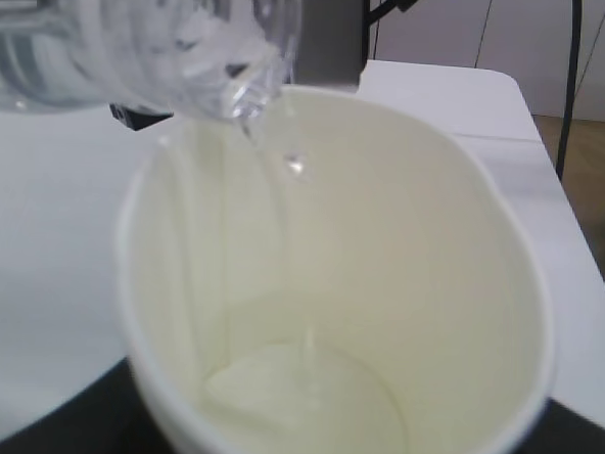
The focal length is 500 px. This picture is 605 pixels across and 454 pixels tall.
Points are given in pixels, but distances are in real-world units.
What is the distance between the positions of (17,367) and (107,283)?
0.180 ft

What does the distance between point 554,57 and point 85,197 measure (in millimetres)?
1837

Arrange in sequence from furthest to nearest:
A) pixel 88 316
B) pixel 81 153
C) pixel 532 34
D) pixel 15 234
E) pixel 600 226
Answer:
pixel 532 34
pixel 600 226
pixel 81 153
pixel 15 234
pixel 88 316

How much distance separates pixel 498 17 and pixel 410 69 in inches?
56.97

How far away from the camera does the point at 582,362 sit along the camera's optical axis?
224 millimetres

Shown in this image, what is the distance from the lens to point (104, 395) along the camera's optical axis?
0.271 feet

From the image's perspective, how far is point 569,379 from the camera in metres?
0.217

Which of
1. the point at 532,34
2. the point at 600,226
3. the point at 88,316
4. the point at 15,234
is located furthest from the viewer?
the point at 532,34

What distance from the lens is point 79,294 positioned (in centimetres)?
24.4

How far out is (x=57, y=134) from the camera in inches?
14.55

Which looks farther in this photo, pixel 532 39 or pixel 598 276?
pixel 532 39

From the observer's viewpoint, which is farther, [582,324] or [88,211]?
[88,211]

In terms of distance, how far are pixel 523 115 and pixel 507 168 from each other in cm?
9.5

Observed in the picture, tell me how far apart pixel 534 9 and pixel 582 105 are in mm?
415

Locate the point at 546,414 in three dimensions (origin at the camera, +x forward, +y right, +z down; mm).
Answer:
(77, 36, 28)

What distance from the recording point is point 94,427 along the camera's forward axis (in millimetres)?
73

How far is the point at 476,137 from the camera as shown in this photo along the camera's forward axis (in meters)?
0.387

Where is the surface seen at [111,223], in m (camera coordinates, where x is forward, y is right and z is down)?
(0.289, -0.110, -0.002)

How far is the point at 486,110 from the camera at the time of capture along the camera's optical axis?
424 millimetres

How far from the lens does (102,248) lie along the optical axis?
0.891ft

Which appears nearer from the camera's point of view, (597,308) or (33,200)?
(597,308)

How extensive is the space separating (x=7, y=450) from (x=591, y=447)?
0.077 metres

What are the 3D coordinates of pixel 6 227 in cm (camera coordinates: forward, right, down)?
(28.3, -16.6, 0.0)
